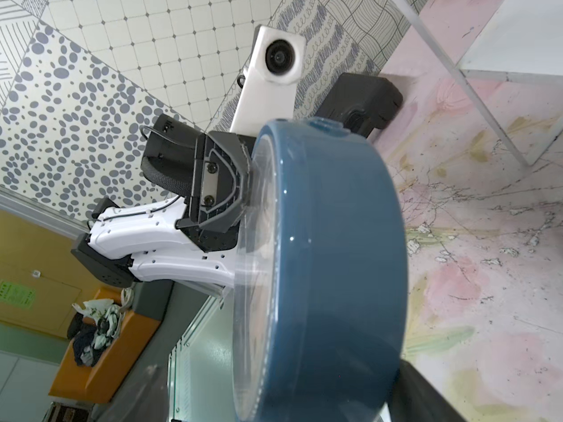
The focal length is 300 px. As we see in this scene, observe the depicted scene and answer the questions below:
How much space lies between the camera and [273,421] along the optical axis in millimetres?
84

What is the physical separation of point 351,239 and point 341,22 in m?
0.713

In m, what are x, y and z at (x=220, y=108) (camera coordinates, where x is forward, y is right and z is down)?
(0.659, -0.136, -0.212)

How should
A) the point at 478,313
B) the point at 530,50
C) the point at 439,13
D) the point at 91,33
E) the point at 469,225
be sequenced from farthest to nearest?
the point at 439,13, the point at 91,33, the point at 469,225, the point at 478,313, the point at 530,50

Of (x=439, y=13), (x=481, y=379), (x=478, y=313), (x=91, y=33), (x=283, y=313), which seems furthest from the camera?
(x=439, y=13)

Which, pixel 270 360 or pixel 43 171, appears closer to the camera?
pixel 270 360

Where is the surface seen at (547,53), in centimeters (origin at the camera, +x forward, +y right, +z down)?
(21.2, 18.4, -10.2)

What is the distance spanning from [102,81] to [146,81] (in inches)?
3.22

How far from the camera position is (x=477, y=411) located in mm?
294

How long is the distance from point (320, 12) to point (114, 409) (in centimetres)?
73.1

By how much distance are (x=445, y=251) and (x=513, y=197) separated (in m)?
0.092

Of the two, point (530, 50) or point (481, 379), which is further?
point (481, 379)

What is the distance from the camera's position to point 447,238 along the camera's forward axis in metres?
0.390

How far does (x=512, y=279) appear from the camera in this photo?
0.316m

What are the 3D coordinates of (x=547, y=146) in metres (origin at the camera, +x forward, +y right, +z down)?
(0.342, 0.297, -0.067)

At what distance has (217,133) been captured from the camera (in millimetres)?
204

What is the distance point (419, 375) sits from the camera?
86 millimetres

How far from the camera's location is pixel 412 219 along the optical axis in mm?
445

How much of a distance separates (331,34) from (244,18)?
196mm

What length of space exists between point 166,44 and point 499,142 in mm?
586

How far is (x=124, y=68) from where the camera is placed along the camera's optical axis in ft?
1.899

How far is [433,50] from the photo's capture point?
0.852 ft

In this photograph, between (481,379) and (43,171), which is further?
(43,171)
